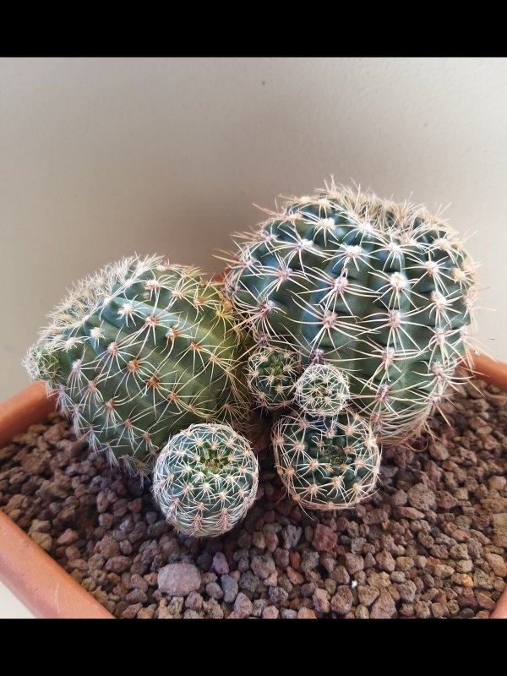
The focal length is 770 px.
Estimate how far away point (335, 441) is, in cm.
24.2
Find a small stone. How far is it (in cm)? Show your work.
Pixel: (179, 579)
Endpoints: (158, 580), (200, 577)
Span in pixels = √((200 - 158)² + (580 - 577)²) = 42 px
Actual span ≈ 1.4 cm
Distance from the camera = focal length · actual span / span in pixels = 770 · 1.4 / 42 = 25.7 cm
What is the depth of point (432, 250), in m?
0.25
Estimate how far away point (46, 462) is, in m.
0.30
